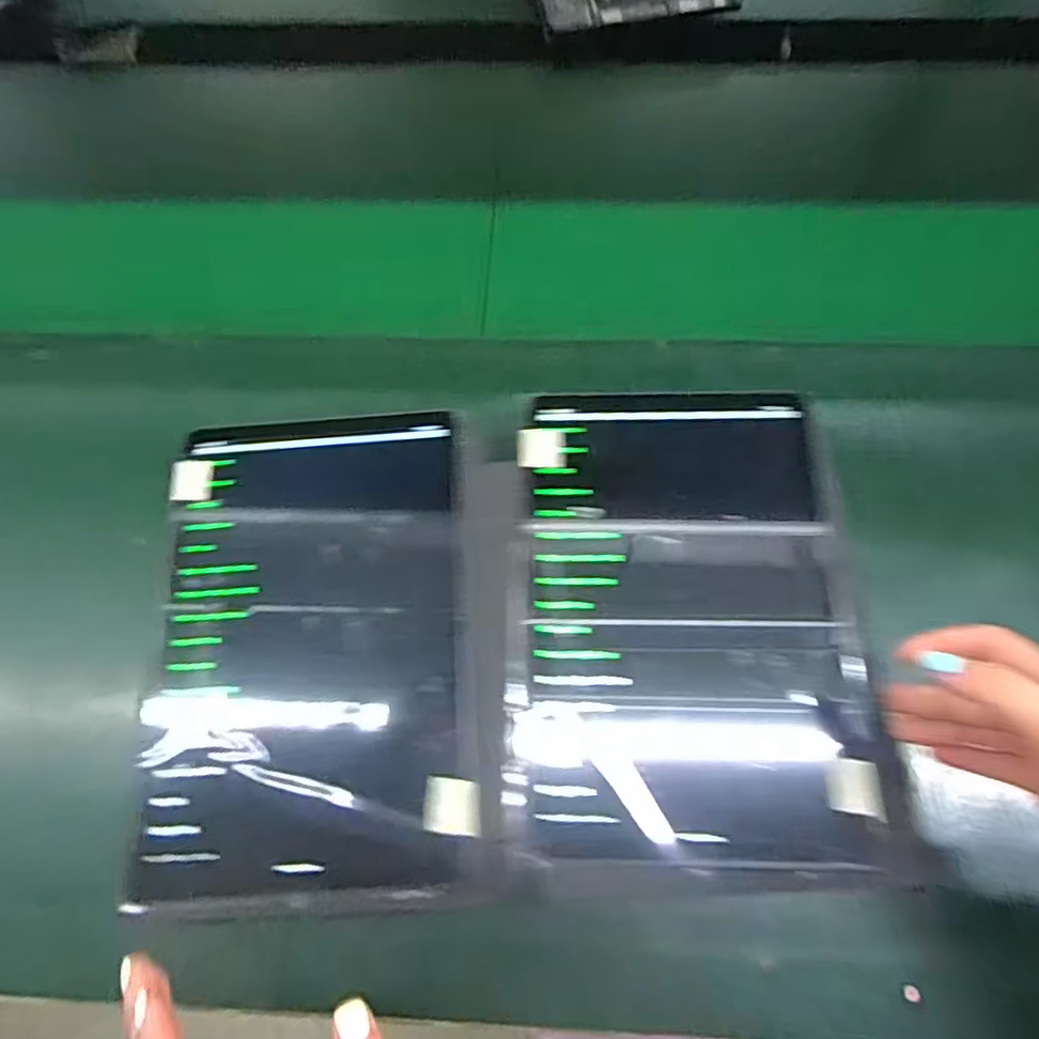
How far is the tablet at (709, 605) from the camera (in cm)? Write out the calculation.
Edges: (703, 392), (703, 875)
True span ≈ 25.3 cm
Span in the image = 875 - 392 = 483 px
Focal length ≈ 700 px
Distance from the camera = focal length * true span / span in the image = 700 * 25.3 / 483 = 36.7 cm
